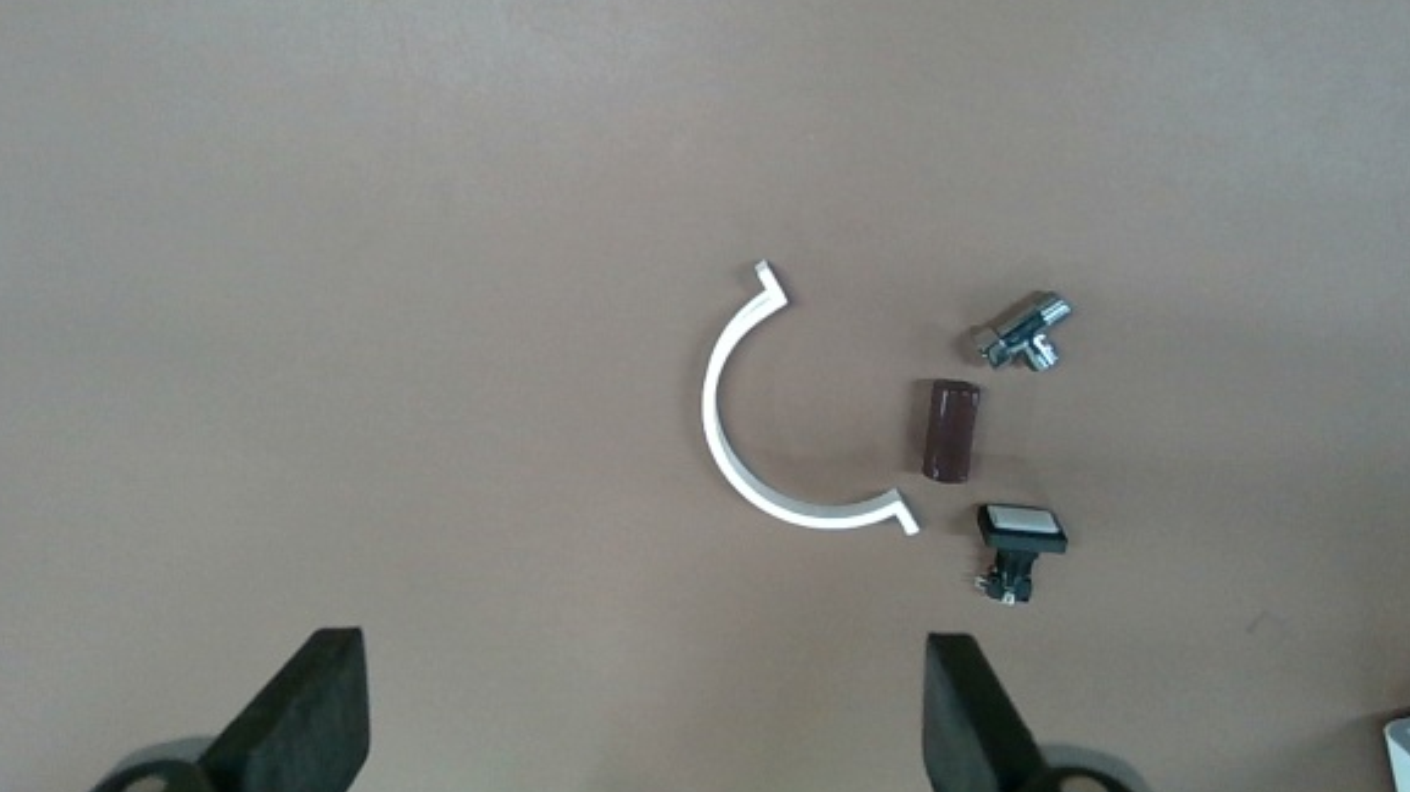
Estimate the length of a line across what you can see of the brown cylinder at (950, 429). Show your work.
Real span ≈ 6.4 cm
Edges: (945, 483), (956, 383)
Span in pixels = √((956 − 945)² + (483 − 383)²) = 101 px
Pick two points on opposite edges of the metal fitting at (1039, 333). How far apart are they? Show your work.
Real span ≈ 5.4 cm
Edges: (991, 362), (1066, 317)
Span in pixels = √((1066 − 991)² + (362 − 317)²) = 87 px
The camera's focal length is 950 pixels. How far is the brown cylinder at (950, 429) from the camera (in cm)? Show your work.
Depth = focal length × real span ÷ span in pixels = 950 × 6.4 ÷ 101 = 60.2 cm
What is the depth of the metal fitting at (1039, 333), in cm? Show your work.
Depth = focal length × real span ÷ span in pixels = 950 × 5.4 ÷ 87 = 59.0 cm
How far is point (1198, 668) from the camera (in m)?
0.639
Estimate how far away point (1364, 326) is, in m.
0.587
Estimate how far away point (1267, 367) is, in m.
0.596
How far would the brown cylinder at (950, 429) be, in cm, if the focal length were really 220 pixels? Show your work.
Depth = focal length × real span ÷ span in pixels = 220 × 6.4 ÷ 101 = 13.9 cm
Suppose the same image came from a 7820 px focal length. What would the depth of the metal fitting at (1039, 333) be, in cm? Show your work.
Depth = focal length × real span ÷ span in pixels = 7820 × 5.4 ÷ 87 = 485.4 cm
